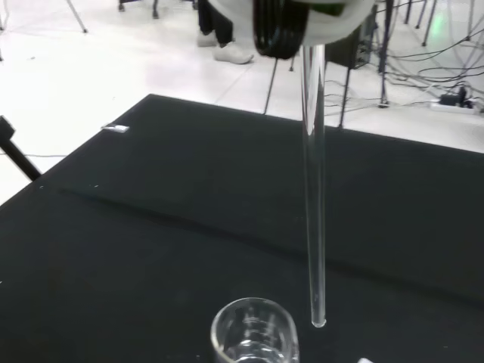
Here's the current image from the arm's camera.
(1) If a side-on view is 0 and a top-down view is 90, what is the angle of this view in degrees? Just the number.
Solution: 36
